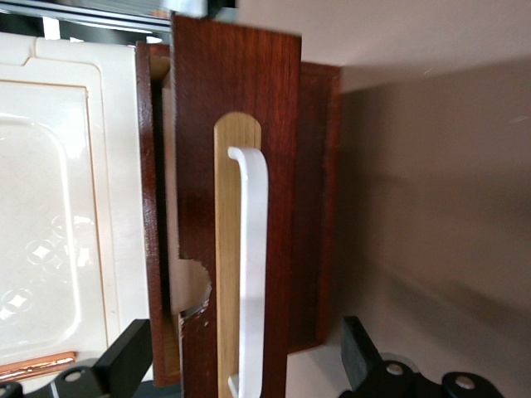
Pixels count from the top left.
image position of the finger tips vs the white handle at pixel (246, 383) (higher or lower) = Higher.
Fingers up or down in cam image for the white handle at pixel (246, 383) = Down.
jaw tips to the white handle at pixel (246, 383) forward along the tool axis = 1 in.
